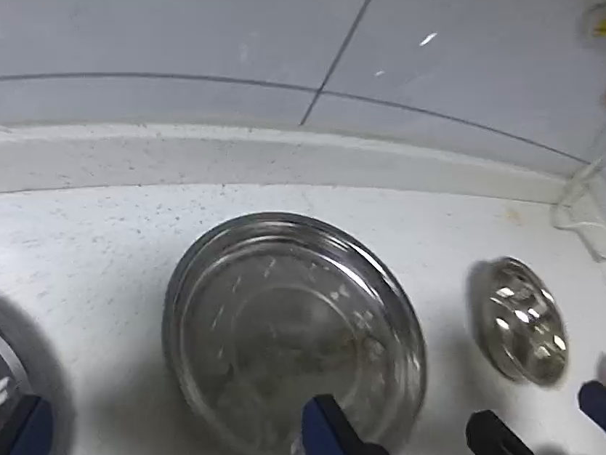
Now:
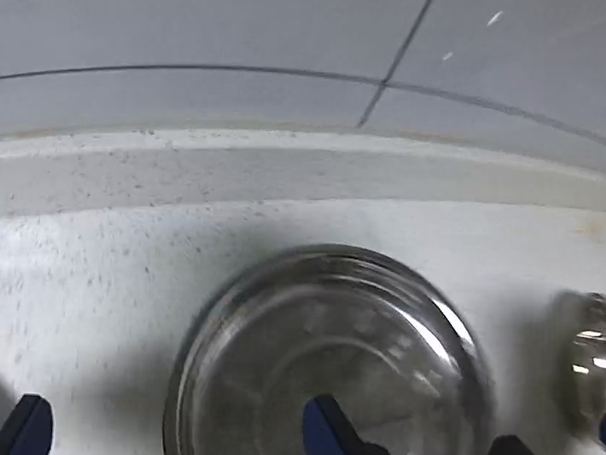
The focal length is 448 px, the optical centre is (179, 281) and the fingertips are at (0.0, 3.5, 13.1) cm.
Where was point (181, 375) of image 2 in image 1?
[169, 310]
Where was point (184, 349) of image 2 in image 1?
[170, 290]
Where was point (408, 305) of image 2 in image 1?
[344, 262]
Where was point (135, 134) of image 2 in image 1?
[132, 126]
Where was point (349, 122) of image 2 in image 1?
[292, 121]
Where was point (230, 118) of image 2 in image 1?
[202, 117]
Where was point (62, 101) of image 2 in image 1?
[82, 98]
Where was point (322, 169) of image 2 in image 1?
[273, 158]
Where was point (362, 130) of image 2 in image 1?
[303, 128]
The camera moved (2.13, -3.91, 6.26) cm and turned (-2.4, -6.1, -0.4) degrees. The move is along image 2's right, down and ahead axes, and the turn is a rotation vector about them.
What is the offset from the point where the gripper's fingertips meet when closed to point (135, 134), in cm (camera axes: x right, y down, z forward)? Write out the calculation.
Match in image 1: (132, 126)
Lens distortion: small
With the camera's turn undone = (132, 126) rotated by (2.4, 6.1, 0.4) degrees = (181, 105)
Disparity in x = 181 − 135 = 46 px
Pixels from centre = 181 − 179 = 2 px
Depth = (focal length × move right − pixels from centre × move ahead) ÷ disparity = (448 × 2.13 − 2 × 6.26) ÷ 46 = (954.24 − 12.52) ÷ 46 = 941.72 ÷ 46 = 20.5 cm
Right of the camera ≈ -2.1 cm
Down from the camera ≈ -7.0 cm
Offset = (right, down, depth) − fingertips = (-2.1, -7.0, 20.5) − (0.0, 3.5, 13.1) = (-2.1, -10.5, 7.4) cm
Between the fingers? no
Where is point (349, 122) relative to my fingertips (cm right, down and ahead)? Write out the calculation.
Match in image 1: (292, 121)
Lens distortion: significant, but it mostly cancels in the depth
With the camera's turn undone = (292, 121) rotated by (2.4, 6.1, 0.4) degrees = (348, 95)
Disparity in y = 95 − 122 = -27 px
Pixels from centre = 95 − 281 = -186 px
Depth = (focal length × move down − pixels from centre × move ahead) ÷ disparity = (448 × (-3.91) − (-186) × 6.26) ÷ (-27) = (-1751.68 − (-1164.36)) ÷ (-27) = -587.32 ÷ (-27) = 21.8 cm
Right of the camera ≈ 9.2 cm
Down from the camera ≈ -8.6 cm
Offset = (right, down, depth) − fingertips = (9.2, -8.6, 21.8) − (0.0, 3.5, 13.1) = (9.2, -12.1, 8.7) cm
Between the fingers? no
